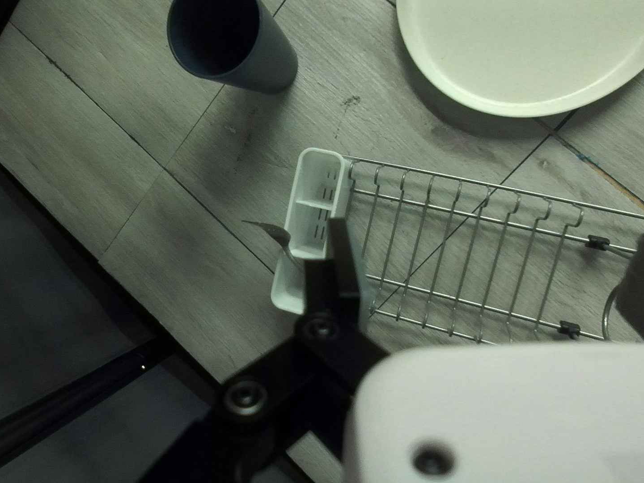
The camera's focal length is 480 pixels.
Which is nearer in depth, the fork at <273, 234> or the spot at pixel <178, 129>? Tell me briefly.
the fork at <273, 234>
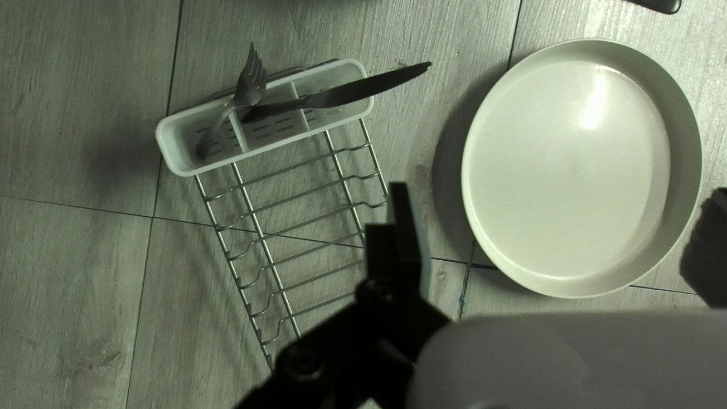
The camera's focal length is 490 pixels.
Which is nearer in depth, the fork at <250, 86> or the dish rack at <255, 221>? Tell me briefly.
the fork
